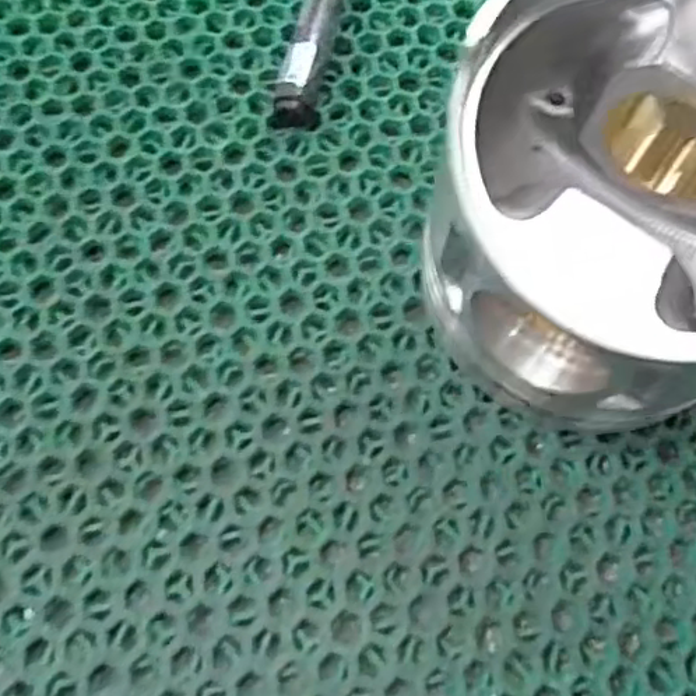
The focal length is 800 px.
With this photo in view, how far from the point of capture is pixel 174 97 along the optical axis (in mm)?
305

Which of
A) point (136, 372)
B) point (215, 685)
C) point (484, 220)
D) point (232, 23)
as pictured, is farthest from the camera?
point (232, 23)

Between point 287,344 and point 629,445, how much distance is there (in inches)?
4.67

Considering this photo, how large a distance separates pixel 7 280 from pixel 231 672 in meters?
0.149

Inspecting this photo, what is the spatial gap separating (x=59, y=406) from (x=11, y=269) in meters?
0.053

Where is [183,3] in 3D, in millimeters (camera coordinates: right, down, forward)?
(-67, -140, 319)

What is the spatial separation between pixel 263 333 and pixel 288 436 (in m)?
0.037

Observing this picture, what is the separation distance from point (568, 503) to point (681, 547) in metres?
0.037

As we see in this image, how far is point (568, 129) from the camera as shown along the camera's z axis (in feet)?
0.813

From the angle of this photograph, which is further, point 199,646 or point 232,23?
point 232,23

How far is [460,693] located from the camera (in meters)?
0.244

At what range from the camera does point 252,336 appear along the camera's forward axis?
0.905ft

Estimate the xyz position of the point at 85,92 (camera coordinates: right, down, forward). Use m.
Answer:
(-0.101, -0.098, 0.306)

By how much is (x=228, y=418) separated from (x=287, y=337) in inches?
1.31

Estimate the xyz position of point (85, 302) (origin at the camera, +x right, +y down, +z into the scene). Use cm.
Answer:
(-9.0, -1.6, 27.9)

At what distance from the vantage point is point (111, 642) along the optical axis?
24.9 centimetres

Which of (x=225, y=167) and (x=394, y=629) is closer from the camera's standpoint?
(x=394, y=629)

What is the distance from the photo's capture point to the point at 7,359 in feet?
0.895

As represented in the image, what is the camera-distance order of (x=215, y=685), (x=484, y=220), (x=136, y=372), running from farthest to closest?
1. (x=136, y=372)
2. (x=215, y=685)
3. (x=484, y=220)

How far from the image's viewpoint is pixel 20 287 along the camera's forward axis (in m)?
0.281

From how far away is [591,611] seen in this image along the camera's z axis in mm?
250

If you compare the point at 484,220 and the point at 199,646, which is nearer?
the point at 484,220

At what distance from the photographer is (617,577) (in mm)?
253
